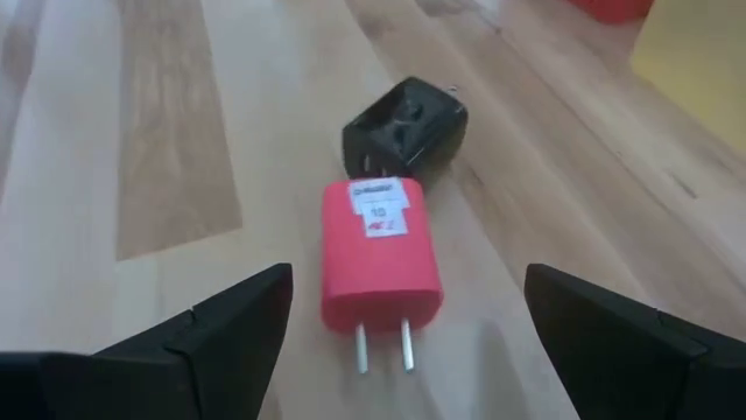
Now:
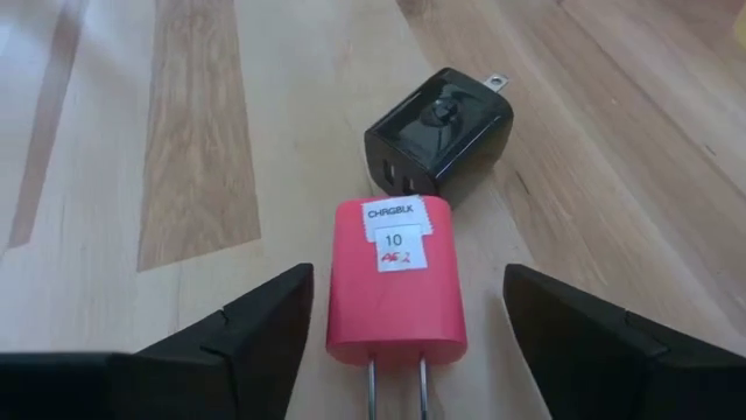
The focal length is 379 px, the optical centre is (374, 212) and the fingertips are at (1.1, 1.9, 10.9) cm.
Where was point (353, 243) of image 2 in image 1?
[342, 215]
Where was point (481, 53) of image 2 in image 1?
[434, 68]
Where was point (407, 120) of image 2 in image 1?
[382, 116]
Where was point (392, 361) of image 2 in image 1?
[379, 322]
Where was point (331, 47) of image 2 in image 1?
[301, 60]
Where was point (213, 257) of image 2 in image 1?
[196, 245]
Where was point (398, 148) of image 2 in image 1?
[375, 139]
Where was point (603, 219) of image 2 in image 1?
[542, 205]
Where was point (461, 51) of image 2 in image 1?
[416, 67]
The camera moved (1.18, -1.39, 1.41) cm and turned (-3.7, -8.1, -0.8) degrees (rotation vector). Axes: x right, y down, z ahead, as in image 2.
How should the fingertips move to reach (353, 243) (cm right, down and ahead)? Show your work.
Match in image 1: (342, 215)
Lens distortion: small
With the camera's turn undone = (342, 215) rotated by (3.7, 8.1, 0.8) degrees = (396, 190)
Disparity in y = 190 - 243 = -53 px
Pixels from centre = 190 - 212 = -22 px
Depth = (focal length * move down - pixels from centre * move ahead) / disparity = (379 * (-1.39) - (-22) * 1.41) / (-53) = (-526.81 - (-31.02)) / (-53) = -495.79 / (-53) = 9.4 cm
Right of the camera = (x - centre x) * depth / focal length = (353 - 374) * 9.4 / 379 = -0.5 cm
Down from the camera = (y - centre y) * depth / focal length = (243 - 212) * 9.4 / 379 = 0.8 cm
Offset = (right, down, depth) - fingertips = (-0.5, 0.8, 9.4) - (1.1, 1.9, 10.9) = (-1.6, -1.1, -1.5) cm
Would closing now pinch that exact spot? maybe
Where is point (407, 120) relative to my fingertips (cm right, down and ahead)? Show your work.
Match in image 1: (382, 116)
Lens distortion: small
With the camera's turn undone = (382, 116) rotated by (3.7, 8.1, 0.8) degrees = (438, 88)
Disparity in y = 88 - 120 = -32 px
Pixels from centre = 88 - 212 = -124 px
Depth = (focal length * move down - pixels from centre * move ahead) / disparity = (379 * (-1.39) - (-124) * 1.41) / (-32) = (-526.81 - (-174.84)) / (-32) = -351.97 / (-32) = 11.0 cm
Right of the camera = (x - centre x) * depth / focal length = (407 - 374) * 11.0 / 379 = 1.0 cm
Down from the camera = (y - centre y) * depth / focal length = (120 - 212) * 11.0 / 379 = -2.7 cm
Offset = (right, down, depth) - fingertips = (1.0, -2.7, 11.0) - (1.1, 1.9, 10.9) = (-0.1, -4.6, 0.1) cm
Would closing now pinch that exact spot? no
